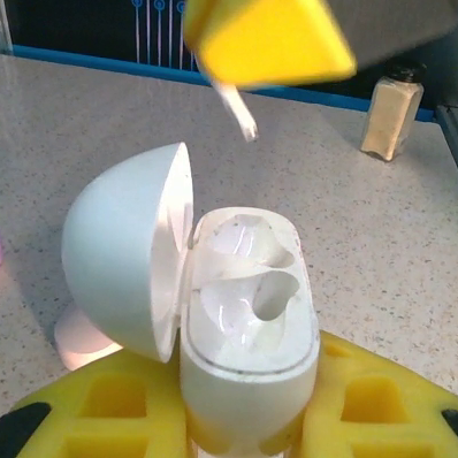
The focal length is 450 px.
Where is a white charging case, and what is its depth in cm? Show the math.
Pixel: (227, 282)
Edges: (104, 172), (305, 403)
Span in the image = √((305 − 104)² + (403 − 172)²) = 306 px
True span ≈ 4.3 cm
Distance from the camera = focal length × true span ÷ span in the image = 450 × 4.3 ÷ 306 = 6.3 cm
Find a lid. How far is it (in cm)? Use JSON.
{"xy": [129, 221], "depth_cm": 5.8}
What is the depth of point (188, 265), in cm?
7.3
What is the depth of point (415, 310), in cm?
32.1
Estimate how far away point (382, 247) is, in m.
0.378
